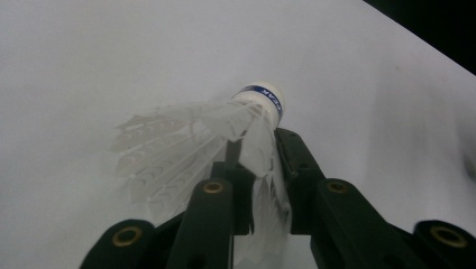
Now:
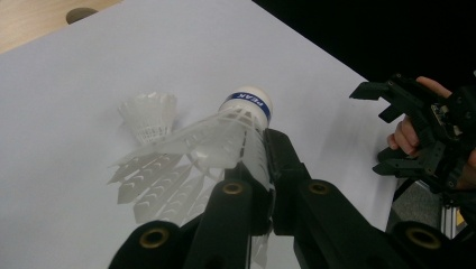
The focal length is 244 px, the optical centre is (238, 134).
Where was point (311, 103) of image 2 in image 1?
[324, 62]
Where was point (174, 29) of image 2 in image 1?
out of view
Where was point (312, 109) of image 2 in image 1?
[328, 73]
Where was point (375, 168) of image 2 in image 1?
moved
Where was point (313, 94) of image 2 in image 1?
[325, 46]
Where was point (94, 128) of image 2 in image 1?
out of view
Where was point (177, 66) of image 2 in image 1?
out of view
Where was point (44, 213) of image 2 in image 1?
out of view
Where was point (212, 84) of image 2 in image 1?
[89, 14]
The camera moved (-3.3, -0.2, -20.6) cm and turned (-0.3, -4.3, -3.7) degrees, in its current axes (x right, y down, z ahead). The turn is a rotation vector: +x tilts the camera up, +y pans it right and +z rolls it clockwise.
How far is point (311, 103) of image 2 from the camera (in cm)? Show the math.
Match in image 1: (324, 62)
Lens distortion: small
Corrected for the turn = (324, 62) rotated by (0.3, 4.3, 3.7) degrees = (350, 65)
Shift in x = 350 - 311 = 39 px
Pixels from centre = 350 - 238 = 112 px
Depth = (focal length · move right - pixels from centre · move ahead) / shift = (244 · (-3.3) - 112 · (-20.6)) / 39 = (-805.2 - (-2307.2)) / 39 = 1502 / 39 = 38.5 cm
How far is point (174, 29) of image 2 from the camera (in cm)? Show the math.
Match in image 1: out of view, so can't triangulate
Estimated depth ≈ 37.4 cm
